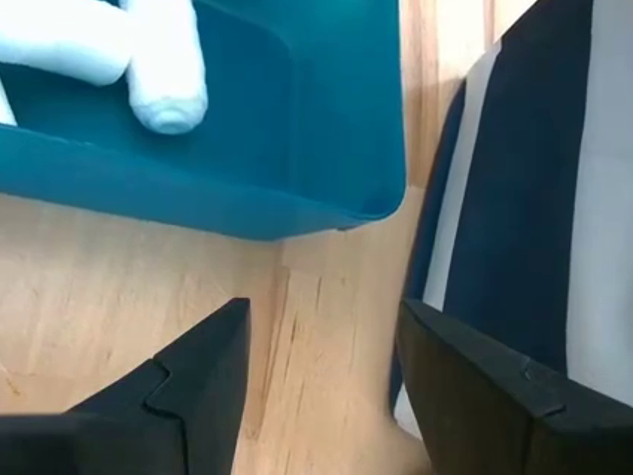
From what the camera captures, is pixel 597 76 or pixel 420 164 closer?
pixel 597 76

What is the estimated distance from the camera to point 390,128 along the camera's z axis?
18.3 cm

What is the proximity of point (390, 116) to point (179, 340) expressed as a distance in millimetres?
133

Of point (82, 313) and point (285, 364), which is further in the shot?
point (285, 364)

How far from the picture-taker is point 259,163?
22.0cm

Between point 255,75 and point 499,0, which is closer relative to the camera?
point 255,75

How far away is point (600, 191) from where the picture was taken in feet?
0.53

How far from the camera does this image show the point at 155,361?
0.07 m

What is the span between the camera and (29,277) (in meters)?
0.16

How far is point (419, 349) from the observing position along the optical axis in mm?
95

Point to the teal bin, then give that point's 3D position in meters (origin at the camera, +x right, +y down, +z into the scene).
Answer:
[307,142], at (-0.005, -0.045, 0.226)

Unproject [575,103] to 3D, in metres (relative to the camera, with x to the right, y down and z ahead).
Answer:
(0.098, -0.051, 0.187)

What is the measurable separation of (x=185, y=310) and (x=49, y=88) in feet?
0.33

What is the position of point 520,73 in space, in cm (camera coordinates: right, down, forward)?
(9.6, -7.7, 23.0)

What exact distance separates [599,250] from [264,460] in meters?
0.14

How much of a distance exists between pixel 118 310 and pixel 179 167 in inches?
2.49

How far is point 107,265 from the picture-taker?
175 millimetres

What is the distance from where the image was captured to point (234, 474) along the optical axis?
184 millimetres
